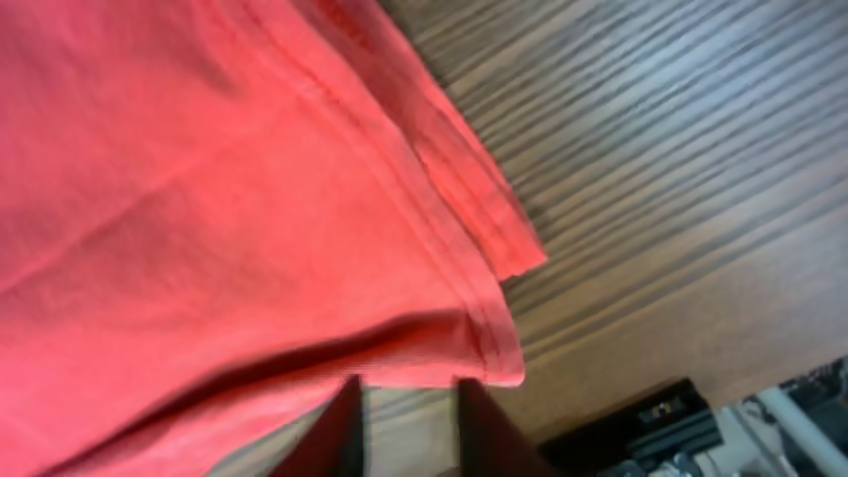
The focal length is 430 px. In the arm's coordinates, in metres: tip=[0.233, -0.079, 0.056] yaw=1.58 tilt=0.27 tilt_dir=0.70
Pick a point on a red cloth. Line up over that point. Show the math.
Red cloth: pixel (266, 232)
Going straight down, the gripper lands at: (387, 226)
Error right in the image ≈ -0.040 m
Error up in the image ≈ 0.000 m
Image right, in the arm's axes = (cos(yaw), sin(yaw)) = (cos(1.58), sin(1.58)) = (-0.009, 1.000)
Image up, in the arm's axes = (-sin(yaw), cos(yaw)) = (-1.000, -0.009)
Move = error right * image right + error up * image up = -0.040 * (-0.009, 1.000) + 0.000 * (-1.000, -0.009) = (0.000, -0.040) m
Goal = tip + move = (0.233, -0.079) + (0.000, -0.040) = (0.233, -0.119) m
Length of the move = sqrt(0.000^2 + (-0.040)^2) = 0.040 m
Lined up to begin with (within 0.02 m)? 0.040 >= 0.02, so no
